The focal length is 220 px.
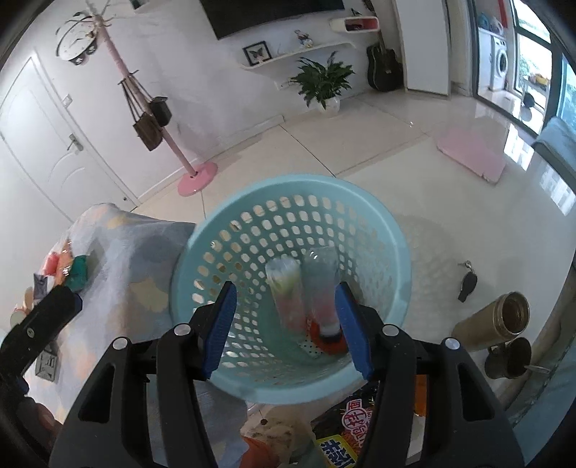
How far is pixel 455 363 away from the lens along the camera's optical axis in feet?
0.167

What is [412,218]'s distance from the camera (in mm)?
471

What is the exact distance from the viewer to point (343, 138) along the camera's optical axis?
54.89 inches

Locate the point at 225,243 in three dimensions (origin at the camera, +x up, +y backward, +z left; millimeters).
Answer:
(-13, -317, 91)

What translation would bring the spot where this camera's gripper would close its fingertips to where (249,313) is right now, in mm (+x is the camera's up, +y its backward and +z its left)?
(-89, -202, 61)

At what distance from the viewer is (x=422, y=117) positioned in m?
1.329

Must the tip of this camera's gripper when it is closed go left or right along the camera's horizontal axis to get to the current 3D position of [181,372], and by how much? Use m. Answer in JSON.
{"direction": "left", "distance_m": 0.037}

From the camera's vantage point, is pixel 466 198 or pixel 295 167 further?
pixel 295 167

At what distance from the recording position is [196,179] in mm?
1579

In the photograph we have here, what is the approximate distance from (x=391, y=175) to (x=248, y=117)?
4.779 ft

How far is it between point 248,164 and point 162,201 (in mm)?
807

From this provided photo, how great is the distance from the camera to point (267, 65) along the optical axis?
1.340 m

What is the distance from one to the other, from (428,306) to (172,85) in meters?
1.857

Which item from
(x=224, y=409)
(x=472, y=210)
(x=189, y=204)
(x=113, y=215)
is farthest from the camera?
(x=189, y=204)

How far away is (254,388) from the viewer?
149 mm

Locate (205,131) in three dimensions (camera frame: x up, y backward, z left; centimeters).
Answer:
(83.1, -157.0, 66.7)

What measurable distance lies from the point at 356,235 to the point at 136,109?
5.154ft

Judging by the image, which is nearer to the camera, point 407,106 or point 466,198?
point 466,198

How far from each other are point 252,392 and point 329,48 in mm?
2102

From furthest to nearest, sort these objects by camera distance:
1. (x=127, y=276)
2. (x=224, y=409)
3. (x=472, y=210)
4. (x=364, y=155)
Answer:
1. (x=364, y=155)
2. (x=472, y=210)
3. (x=127, y=276)
4. (x=224, y=409)

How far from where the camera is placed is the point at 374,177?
1.895 feet

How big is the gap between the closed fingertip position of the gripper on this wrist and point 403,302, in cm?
9.8

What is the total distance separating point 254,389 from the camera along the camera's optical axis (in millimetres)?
148

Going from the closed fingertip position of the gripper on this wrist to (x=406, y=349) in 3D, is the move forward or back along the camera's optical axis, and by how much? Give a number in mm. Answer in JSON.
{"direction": "back", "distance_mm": 67}

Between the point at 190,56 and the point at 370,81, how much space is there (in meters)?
1.607

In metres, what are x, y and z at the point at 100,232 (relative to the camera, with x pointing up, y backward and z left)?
(0.002, -0.248, 0.284)
